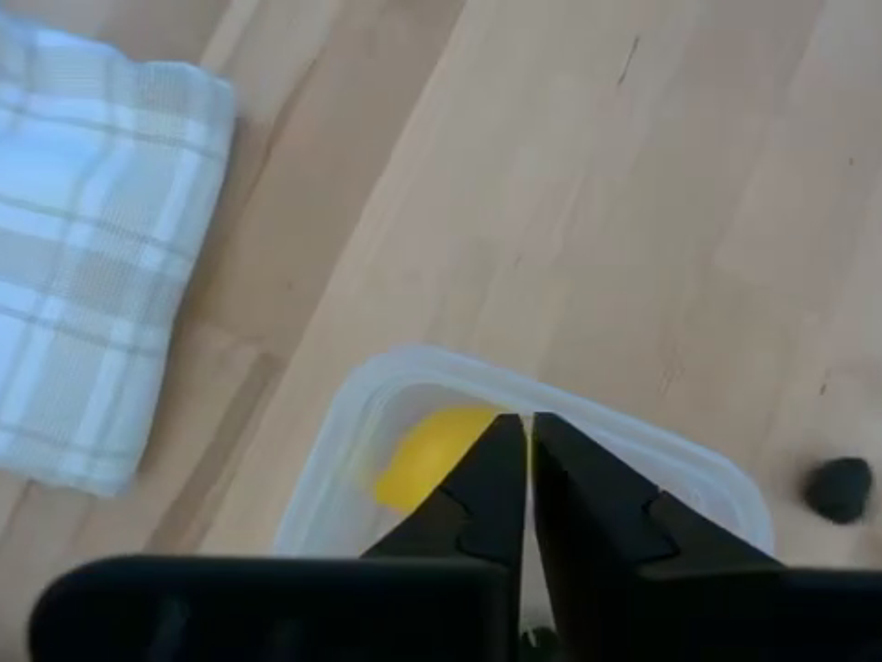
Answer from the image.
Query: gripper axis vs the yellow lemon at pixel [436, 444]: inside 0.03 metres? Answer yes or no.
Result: no
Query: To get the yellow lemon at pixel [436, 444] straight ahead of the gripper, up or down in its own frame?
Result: down
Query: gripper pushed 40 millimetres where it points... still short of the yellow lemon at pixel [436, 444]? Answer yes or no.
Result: yes
